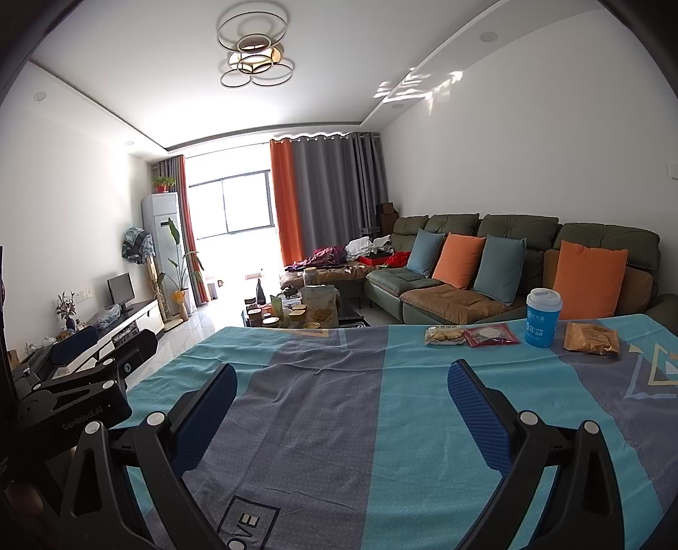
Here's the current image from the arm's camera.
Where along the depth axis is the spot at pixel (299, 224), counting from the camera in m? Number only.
3.72

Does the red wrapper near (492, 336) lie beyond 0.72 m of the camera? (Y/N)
N

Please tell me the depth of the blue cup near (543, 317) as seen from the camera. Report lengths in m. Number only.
0.28

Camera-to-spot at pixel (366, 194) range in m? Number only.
3.85

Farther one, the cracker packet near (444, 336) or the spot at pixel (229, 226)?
spot at pixel (229, 226)

